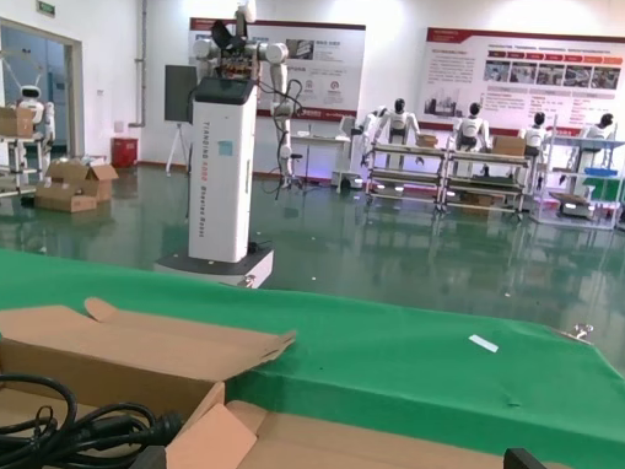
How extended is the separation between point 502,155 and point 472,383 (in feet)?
18.827

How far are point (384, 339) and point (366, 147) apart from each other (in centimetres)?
566.6

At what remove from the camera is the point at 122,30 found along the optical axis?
6.552m

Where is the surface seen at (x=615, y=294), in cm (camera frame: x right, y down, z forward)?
(219.6, 43.4, 349.9)

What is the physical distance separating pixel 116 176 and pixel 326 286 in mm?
3451

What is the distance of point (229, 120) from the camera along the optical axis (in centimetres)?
246.5

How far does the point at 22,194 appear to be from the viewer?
16.285 feet

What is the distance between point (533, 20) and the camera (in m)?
6.056

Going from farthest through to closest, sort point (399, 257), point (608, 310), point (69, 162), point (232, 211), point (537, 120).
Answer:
point (537, 120) > point (69, 162) > point (399, 257) > point (608, 310) > point (232, 211)

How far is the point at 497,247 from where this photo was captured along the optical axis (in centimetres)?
449.8

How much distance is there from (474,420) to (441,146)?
612.5cm

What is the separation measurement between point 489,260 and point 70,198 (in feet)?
12.962

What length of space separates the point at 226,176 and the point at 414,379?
6.916ft

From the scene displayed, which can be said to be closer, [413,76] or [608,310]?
[608,310]

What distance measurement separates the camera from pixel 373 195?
245.06 inches

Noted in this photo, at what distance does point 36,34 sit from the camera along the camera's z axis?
5492 mm

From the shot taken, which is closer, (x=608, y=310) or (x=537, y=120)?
(x=608, y=310)

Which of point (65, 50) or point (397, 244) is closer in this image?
point (397, 244)

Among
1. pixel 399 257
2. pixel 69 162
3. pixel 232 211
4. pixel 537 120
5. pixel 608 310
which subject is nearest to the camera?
pixel 232 211

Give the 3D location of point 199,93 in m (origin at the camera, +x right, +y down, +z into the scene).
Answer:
(-0.576, -0.715, 2.472)

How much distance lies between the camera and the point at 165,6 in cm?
662.8

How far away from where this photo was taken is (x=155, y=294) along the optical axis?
76.4 centimetres

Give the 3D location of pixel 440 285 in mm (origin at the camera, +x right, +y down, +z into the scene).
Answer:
(895, 361, 3391)
